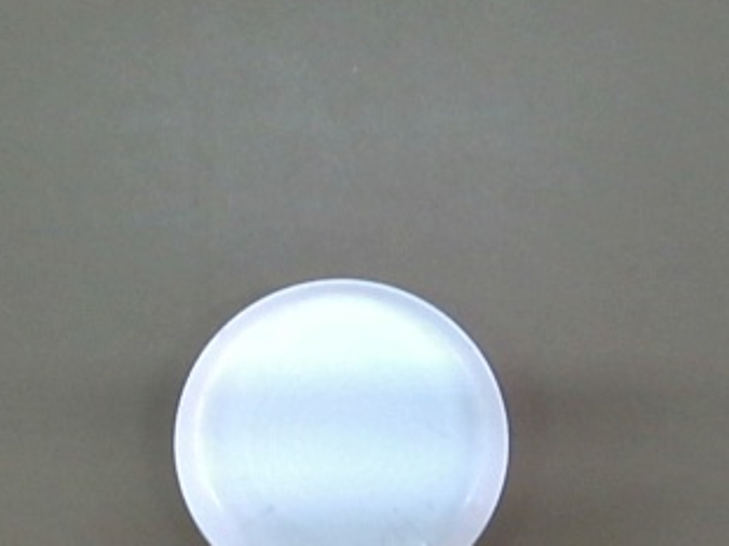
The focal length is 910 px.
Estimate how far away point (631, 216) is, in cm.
50.6
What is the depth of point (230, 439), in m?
0.521
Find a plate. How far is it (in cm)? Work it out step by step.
Location: (341, 413)
Endpoints: (174, 442), (507, 442)
Size in the image = 507 - 174 = 333 px
Actual size: about 18.5 cm
Depth = focal length * actual size / size in the image = 910 * 18.5 / 333 = 50.6 cm
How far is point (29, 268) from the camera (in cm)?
50.8
